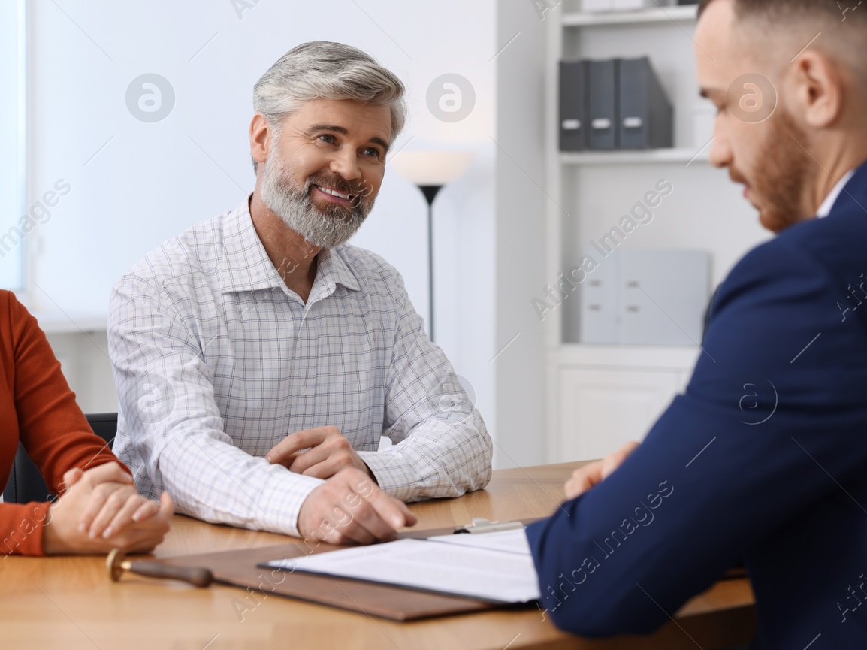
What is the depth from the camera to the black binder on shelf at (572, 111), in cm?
397.9
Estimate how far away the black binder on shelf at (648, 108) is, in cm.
389.6
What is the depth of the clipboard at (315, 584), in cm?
114.9
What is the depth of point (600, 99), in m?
3.939
